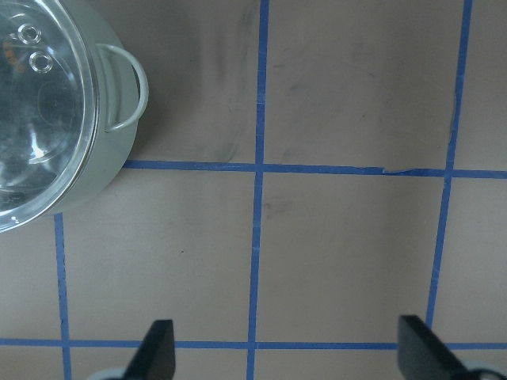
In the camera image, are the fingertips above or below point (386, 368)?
Above.
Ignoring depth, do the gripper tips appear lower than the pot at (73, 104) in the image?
Yes.
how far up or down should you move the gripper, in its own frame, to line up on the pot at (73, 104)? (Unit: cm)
Up: 12.6 cm.
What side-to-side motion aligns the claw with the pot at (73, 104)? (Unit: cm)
Left: 20.3 cm.
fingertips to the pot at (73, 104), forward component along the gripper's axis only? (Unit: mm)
About 235 mm.
